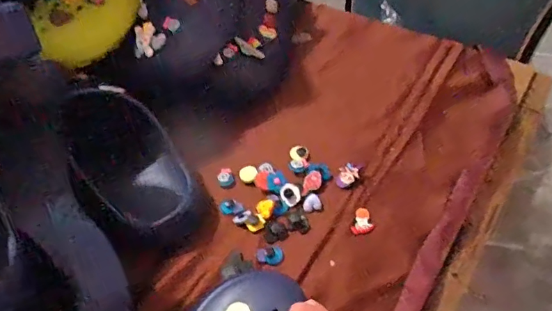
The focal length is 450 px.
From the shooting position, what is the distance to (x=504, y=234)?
112.4cm

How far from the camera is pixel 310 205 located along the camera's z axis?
0.478 m

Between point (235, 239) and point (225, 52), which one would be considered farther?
point (225, 52)

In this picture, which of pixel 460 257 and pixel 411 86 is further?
pixel 411 86

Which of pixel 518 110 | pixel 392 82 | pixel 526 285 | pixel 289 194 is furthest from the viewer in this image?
pixel 526 285

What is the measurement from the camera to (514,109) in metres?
0.550

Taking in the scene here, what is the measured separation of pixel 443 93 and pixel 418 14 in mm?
169

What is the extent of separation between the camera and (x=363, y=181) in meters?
0.500

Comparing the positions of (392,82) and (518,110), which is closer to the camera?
(518,110)

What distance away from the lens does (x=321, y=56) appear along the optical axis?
2.129 feet

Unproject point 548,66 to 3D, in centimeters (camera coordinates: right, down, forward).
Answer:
(84.9, -27.7, 142.4)

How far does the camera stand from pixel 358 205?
0.480 meters

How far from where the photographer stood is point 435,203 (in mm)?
459

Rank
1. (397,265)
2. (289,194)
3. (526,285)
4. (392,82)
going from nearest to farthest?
(397,265) → (289,194) → (392,82) → (526,285)

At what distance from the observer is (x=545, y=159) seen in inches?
42.83

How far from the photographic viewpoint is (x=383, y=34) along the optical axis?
670 millimetres

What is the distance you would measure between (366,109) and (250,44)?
171 mm

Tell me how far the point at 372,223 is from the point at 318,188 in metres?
0.068

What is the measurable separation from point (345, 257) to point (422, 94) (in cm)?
25.0

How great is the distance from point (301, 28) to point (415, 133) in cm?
23.0

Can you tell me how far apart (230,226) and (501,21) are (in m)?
0.454

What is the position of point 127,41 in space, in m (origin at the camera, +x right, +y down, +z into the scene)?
(-0.176, -0.134, 0.539)

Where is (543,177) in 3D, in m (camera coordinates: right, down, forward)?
(0.651, 0.055, 1.102)
